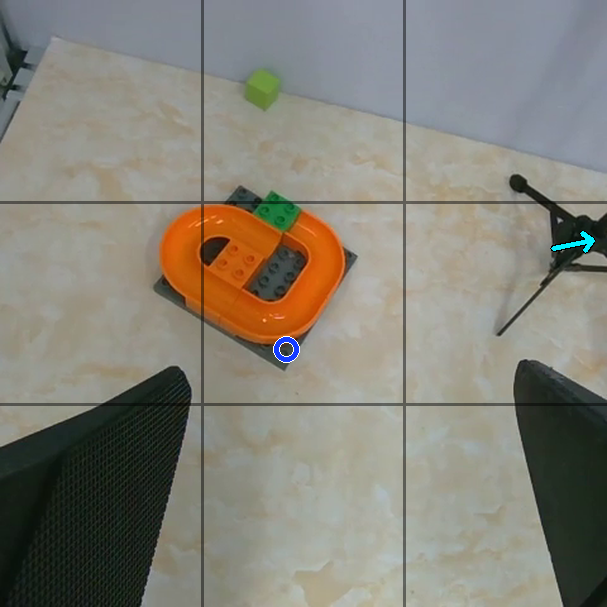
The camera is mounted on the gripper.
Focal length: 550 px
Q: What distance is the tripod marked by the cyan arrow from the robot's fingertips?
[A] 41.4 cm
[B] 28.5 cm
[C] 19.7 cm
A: A
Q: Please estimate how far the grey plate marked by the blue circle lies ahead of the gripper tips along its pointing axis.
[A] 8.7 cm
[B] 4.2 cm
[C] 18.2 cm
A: C
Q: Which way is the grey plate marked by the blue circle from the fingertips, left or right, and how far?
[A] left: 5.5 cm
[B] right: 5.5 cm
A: A
